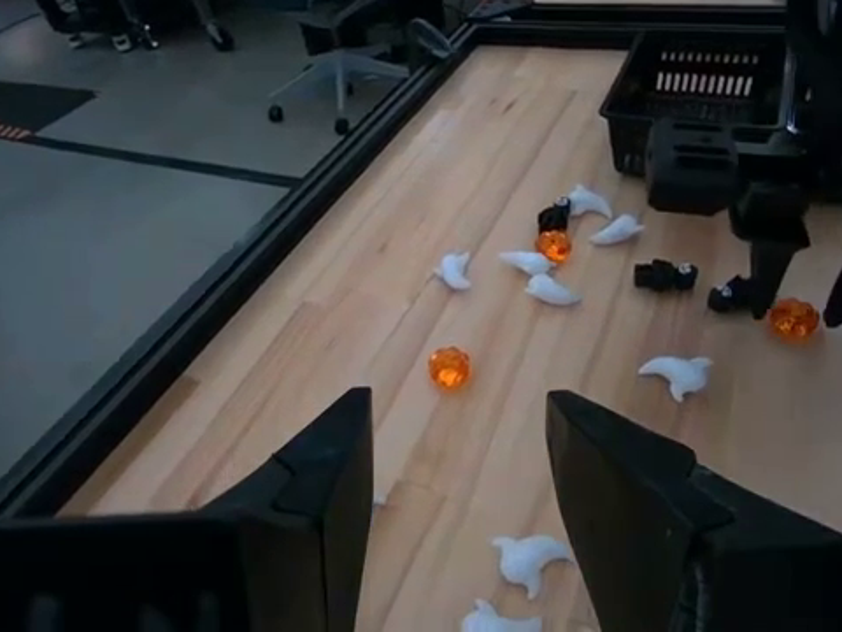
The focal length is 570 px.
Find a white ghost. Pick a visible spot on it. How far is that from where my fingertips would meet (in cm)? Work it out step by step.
Where the fingertips would meet: at (486, 420), depth ≈ 11.0 cm
White ghost: at (532, 552), depth ≈ 23.7 cm
Forward = object depth − fingertip depth = 23.7 − 11.0 = 12.7 cm
Right of the fingertips ≈ 3.1 cm
Down from the fingertips ≈ 7.8 cm
Distance = √(forward² + right² + down²) = √(12.7² + 3.1² + 7.8²) = 15.2 cm
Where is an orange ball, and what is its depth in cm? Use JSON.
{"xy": [451, 369], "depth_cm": 30.5}
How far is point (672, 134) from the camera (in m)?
0.258
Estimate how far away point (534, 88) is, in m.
0.539
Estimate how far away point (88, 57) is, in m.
3.468
